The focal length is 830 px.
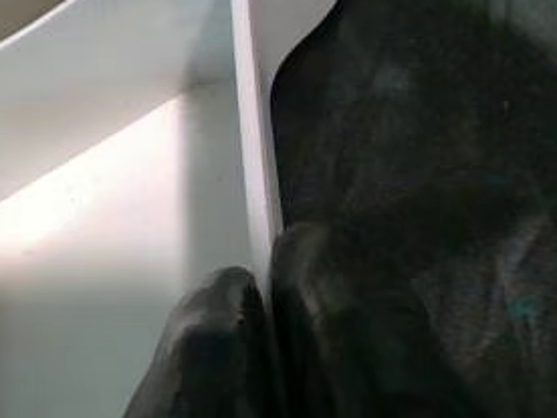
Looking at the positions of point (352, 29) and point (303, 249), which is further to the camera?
point (352, 29)

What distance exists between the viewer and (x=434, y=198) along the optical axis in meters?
0.151

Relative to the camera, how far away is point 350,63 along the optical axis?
0.558 feet

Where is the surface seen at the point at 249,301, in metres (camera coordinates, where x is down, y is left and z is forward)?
(0.009, 0.003, 0.082)

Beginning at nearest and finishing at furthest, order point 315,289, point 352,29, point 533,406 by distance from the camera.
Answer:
point 315,289 < point 533,406 < point 352,29

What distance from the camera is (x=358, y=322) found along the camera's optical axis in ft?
0.239

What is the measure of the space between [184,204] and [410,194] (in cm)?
4.1

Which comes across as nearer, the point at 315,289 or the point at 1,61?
the point at 315,289

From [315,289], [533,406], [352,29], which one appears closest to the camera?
[315,289]

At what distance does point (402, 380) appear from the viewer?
67 millimetres

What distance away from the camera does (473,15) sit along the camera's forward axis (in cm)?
17.0

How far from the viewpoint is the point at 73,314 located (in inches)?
5.75

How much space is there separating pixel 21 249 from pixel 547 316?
0.095 metres

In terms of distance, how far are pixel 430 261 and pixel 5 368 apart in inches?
3.04

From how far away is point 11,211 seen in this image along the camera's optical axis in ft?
0.527

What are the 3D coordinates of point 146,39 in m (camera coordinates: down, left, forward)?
(-0.030, 0.024, 0.146)

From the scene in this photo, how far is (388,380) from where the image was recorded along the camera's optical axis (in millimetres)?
67

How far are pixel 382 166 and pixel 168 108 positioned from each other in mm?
42

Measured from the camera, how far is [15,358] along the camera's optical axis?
14.4cm

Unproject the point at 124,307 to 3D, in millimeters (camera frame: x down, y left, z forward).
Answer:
(17, 27, 143)

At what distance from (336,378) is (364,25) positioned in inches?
4.65

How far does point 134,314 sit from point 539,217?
0.071 metres

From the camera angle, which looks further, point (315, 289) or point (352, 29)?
point (352, 29)
